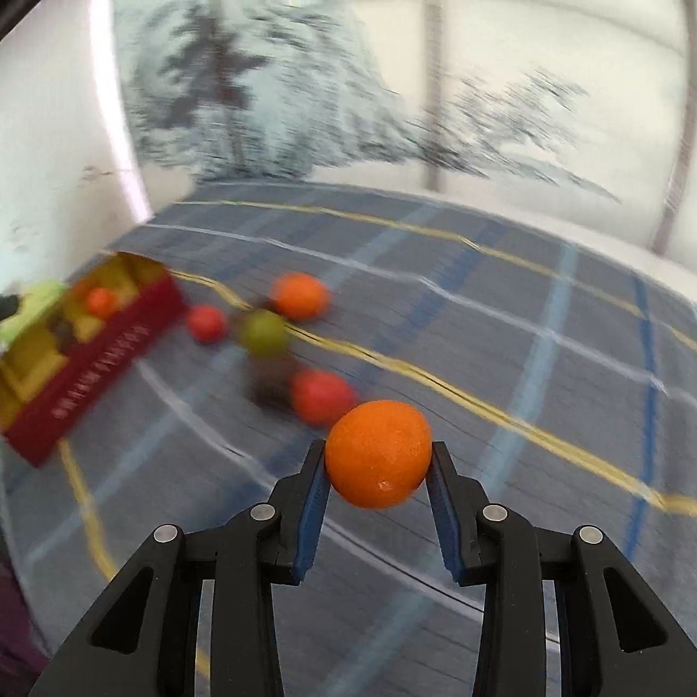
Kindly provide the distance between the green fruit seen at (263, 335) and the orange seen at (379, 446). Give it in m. approx. 0.151 metres
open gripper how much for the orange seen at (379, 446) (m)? approx. 0.035 metres
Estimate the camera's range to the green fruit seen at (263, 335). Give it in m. approx. 0.222 metres
